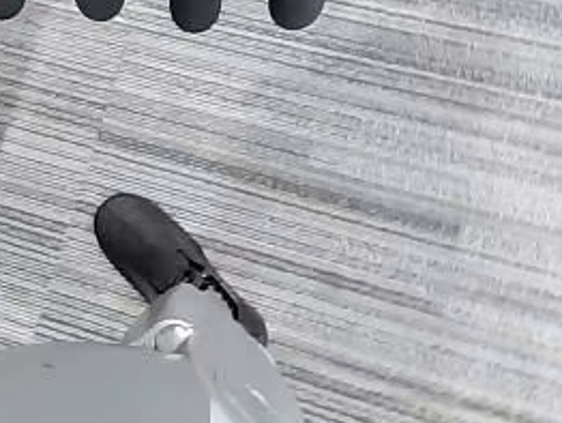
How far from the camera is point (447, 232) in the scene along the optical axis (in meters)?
0.611

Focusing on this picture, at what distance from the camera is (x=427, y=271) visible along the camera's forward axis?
1.986 ft

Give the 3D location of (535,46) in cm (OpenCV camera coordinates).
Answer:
(21.5, -14.6, 64.1)

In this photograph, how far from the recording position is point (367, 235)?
606 millimetres

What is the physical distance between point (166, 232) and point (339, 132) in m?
0.179

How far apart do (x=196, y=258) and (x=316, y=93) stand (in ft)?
0.612

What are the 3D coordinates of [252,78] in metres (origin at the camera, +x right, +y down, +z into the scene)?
(-0.027, -0.122, 0.617)

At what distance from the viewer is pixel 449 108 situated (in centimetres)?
62.7

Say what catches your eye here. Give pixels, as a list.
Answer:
- floor [520,117]

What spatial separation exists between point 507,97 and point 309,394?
304 millimetres

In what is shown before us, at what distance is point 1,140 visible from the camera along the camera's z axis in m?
0.592

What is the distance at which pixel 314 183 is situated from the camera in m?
0.608

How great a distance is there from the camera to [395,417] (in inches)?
23.11

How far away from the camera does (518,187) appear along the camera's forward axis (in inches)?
24.47

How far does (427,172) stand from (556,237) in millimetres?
112
